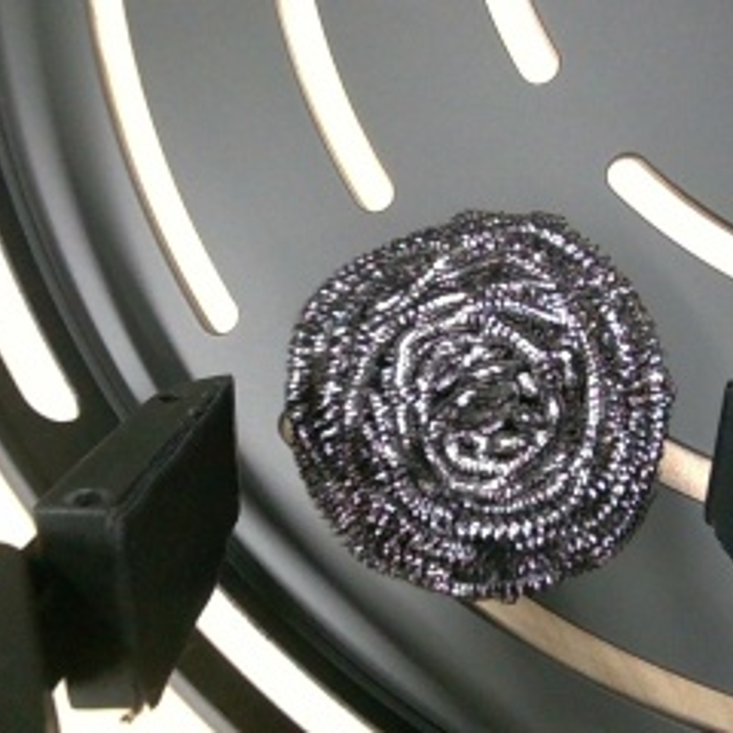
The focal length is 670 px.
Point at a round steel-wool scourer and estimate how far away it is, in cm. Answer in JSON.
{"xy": [484, 395], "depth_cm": 9.3}
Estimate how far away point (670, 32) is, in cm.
12.8
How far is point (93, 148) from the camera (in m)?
0.142
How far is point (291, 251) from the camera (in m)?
0.138
